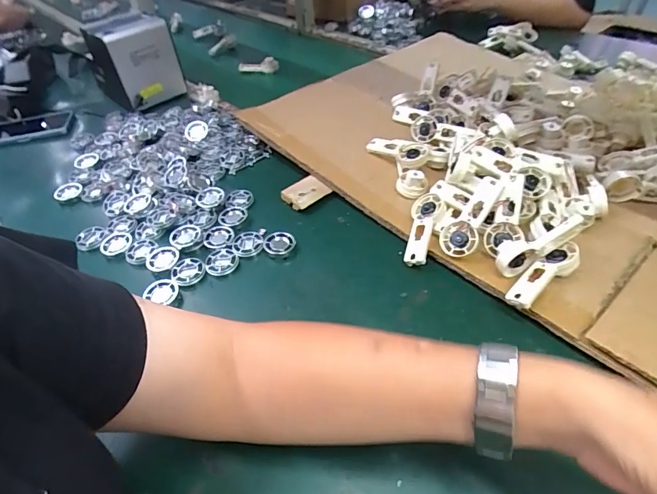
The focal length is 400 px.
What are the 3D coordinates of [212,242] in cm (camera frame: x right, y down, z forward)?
(-14.8, -0.6, 50.7)

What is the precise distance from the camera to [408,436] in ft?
0.893

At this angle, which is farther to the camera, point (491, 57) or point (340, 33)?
point (340, 33)

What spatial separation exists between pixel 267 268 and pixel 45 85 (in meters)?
0.818

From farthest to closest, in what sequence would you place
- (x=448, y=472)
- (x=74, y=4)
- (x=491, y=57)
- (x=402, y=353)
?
(x=74, y=4), (x=491, y=57), (x=448, y=472), (x=402, y=353)

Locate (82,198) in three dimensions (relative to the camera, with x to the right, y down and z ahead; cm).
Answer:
(-37.3, -7.4, 59.9)

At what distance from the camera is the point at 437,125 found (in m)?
0.595

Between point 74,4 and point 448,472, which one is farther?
point 74,4

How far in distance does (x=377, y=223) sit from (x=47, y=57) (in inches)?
39.70

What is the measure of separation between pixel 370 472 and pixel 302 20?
3.761ft

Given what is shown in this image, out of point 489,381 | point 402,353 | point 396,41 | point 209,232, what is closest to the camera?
point 489,381

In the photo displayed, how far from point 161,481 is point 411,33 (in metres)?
1.166

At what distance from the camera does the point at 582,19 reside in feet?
3.711

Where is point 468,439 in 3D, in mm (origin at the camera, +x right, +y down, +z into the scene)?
(88, 121, 256)

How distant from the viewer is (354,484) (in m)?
0.316

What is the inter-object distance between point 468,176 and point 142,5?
73.4cm

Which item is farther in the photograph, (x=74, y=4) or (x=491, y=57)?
(x=74, y=4)

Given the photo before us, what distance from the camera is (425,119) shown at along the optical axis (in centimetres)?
61.3

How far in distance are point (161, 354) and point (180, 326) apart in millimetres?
28

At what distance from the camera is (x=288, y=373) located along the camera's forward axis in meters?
0.282

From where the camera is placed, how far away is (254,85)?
94.9 centimetres

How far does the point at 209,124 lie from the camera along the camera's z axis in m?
0.716

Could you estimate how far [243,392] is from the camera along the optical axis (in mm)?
283
